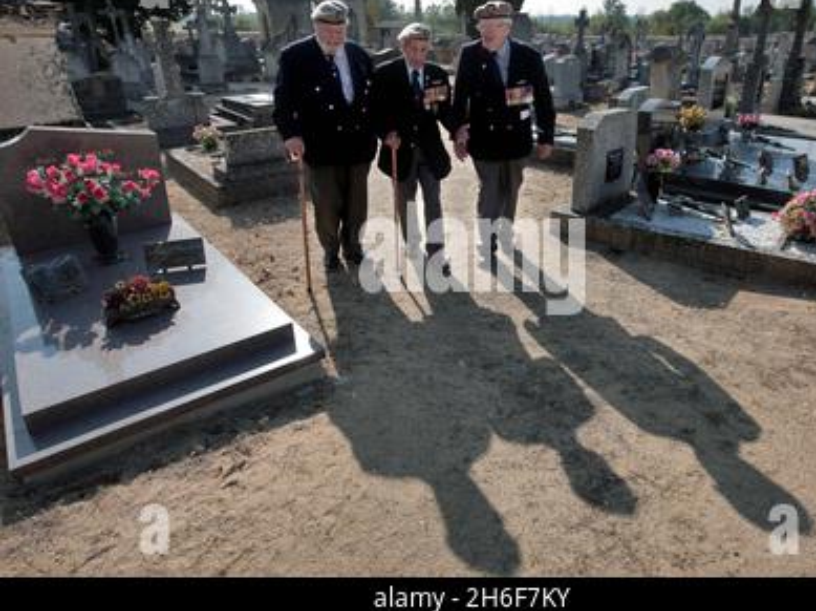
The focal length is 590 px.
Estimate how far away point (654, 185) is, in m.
6.63
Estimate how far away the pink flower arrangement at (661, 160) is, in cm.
658.6
